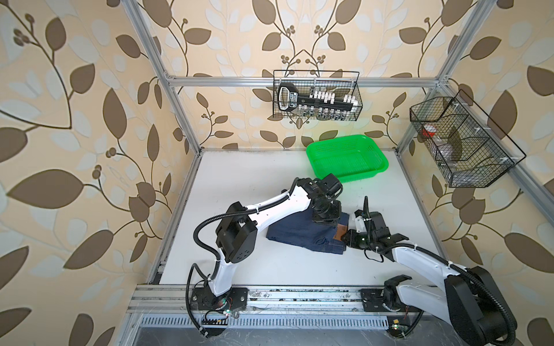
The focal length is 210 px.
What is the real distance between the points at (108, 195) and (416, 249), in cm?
90.5
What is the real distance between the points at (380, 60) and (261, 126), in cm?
62.1
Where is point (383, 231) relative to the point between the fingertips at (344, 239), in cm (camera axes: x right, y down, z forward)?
7.8, -8.7, -19.2
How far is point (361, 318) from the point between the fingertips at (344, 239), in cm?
27.3
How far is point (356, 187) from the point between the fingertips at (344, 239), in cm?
28.8
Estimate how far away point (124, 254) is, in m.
0.722
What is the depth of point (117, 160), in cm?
69.1
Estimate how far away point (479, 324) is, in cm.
40.6
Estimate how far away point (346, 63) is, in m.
0.888
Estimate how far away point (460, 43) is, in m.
0.808
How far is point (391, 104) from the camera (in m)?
1.041
